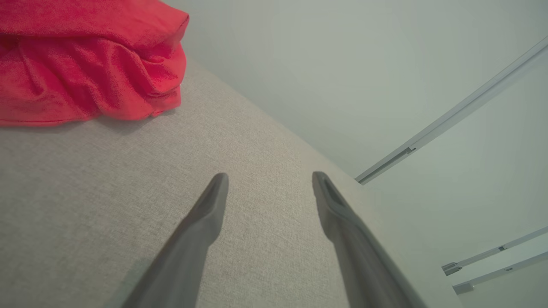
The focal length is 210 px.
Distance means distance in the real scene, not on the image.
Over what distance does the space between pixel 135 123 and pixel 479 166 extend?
1.144m

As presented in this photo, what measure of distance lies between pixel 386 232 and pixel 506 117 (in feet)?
2.240

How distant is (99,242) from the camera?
134mm

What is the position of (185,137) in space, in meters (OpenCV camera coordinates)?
(-0.095, -0.012, 0.234)

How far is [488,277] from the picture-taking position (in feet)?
3.432

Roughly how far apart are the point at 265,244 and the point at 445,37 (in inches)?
28.40

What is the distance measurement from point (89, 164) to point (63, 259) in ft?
0.222

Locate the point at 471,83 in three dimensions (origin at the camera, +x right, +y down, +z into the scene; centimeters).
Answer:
(62.3, -20.4, 63.2)

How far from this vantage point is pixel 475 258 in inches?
44.24

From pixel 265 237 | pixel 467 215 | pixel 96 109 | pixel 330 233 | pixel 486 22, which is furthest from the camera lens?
pixel 467 215

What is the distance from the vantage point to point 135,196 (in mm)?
164

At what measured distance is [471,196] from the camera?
896mm

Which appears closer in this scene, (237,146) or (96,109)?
(96,109)

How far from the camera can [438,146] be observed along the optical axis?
2.581 feet

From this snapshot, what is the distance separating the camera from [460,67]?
1.991 feet

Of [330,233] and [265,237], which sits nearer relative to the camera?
[330,233]

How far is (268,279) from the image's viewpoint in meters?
0.191

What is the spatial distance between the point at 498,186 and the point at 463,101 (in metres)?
0.493

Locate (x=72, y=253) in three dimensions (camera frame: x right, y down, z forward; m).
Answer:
(-0.122, 0.064, 0.123)

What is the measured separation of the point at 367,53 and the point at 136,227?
67.6 cm

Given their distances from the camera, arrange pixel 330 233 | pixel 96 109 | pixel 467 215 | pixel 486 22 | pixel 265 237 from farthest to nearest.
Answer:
pixel 467 215
pixel 486 22
pixel 265 237
pixel 96 109
pixel 330 233

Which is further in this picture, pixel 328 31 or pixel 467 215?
pixel 467 215

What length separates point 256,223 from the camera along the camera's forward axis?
0.723ft
